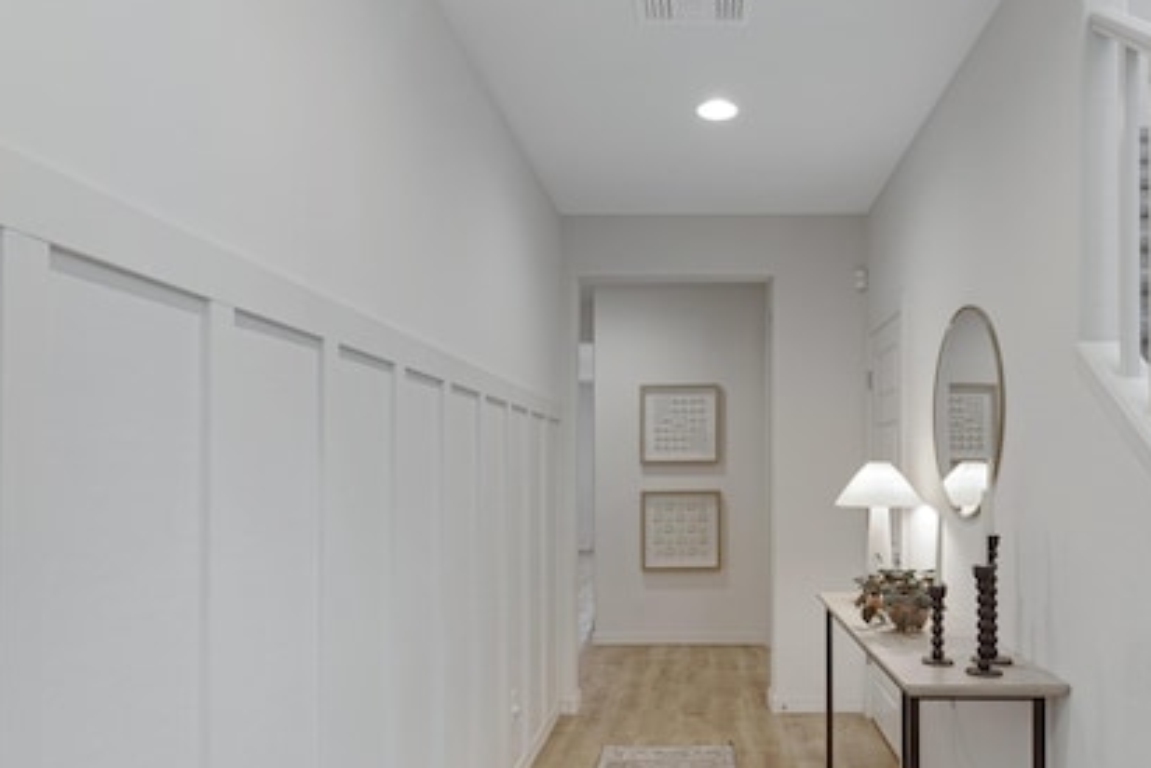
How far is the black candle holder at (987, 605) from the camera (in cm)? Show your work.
Edges: (994, 533), (987, 678)
Real size: about 35.8 cm
Size in pixels = sqrt((994 - 987)^2 + (678 - 533)^2) = 145 px
Focal length: about 1000 px
Distance from the camera = focal length * real size / size in pixels = 1000 * 35.8 / 145 = 246.9 cm
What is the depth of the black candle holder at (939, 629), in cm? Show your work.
Edges: (932, 582), (938, 668)
Real size: about 22.6 cm
Size in pixels = sqrt((938 - 932)^2 + (668 - 582)^2) = 86 px
Distance from the camera = focal length * real size / size in pixels = 1000 * 22.6 / 86 = 262.8 cm
